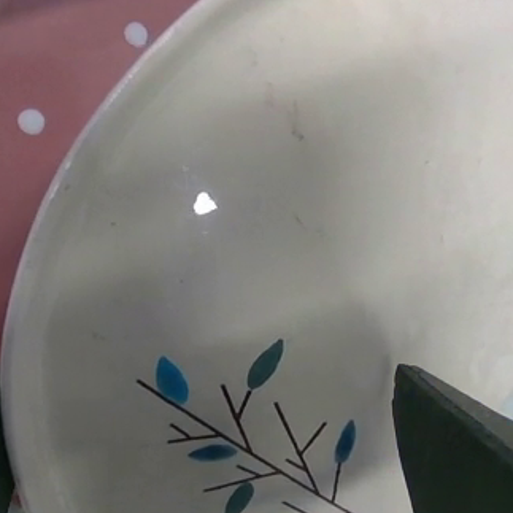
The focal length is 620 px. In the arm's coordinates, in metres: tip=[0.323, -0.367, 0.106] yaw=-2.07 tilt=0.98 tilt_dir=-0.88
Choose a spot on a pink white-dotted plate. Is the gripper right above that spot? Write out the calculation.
Pink white-dotted plate: pixel (34, 11)
Going straight down, the gripper lands at: (209, 375)
Offset right in the image ≈ -0.036 m
Offset up in the image ≈ 0.094 m
Image right, in the arm's axes = (cos(yaw), sin(yaw)) = (cos(-2.07), sin(-2.07)) = (-0.479, -0.878)
Image up, in the arm's axes = (-sin(yaw), cos(yaw)) = (0.878, -0.479)
Move = offset right × image right + offset up × image up = -0.036 × (-0.479, -0.878) + 0.094 × (0.878, -0.479) = (0.100, -0.013) m
Target = tip + move = (0.323, -0.367) + (0.100, -0.013) = (0.423, -0.380) m
Length of the move = √(0.100² + (-0.013)²) = 0.101 m
Lined up (within 0.02 m)? 0.101 ≥ 0.02, so no
